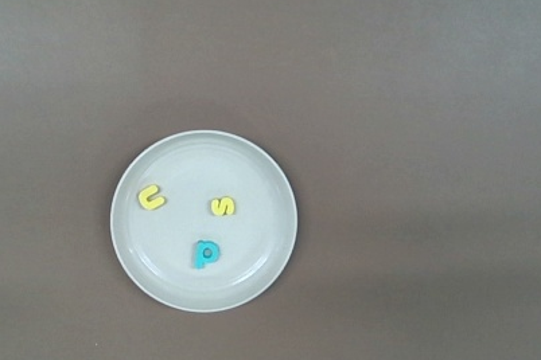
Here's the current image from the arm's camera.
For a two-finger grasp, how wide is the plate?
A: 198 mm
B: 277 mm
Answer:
A: 198 mm
